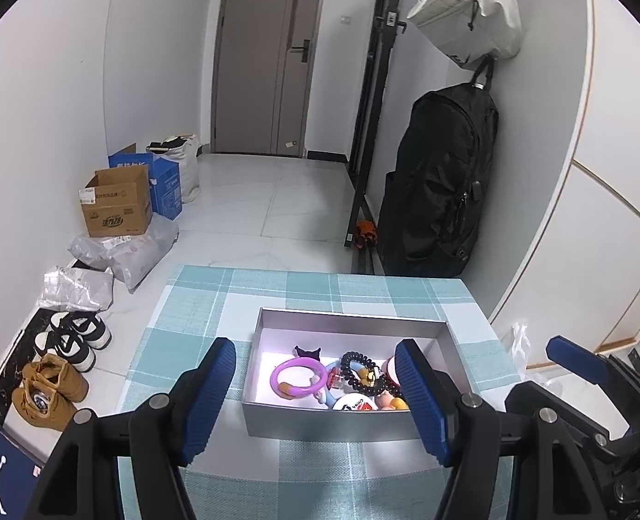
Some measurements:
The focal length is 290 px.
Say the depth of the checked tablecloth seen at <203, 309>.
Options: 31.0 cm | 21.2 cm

31.0 cm

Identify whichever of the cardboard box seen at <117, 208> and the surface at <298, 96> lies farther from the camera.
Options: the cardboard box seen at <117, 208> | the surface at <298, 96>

the surface at <298, 96>

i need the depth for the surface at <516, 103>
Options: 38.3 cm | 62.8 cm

38.3 cm

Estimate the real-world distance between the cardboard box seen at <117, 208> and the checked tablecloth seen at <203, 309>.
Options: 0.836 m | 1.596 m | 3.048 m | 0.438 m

0.836 m

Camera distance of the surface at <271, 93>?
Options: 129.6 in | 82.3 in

82.3 in

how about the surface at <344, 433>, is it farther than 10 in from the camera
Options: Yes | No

No

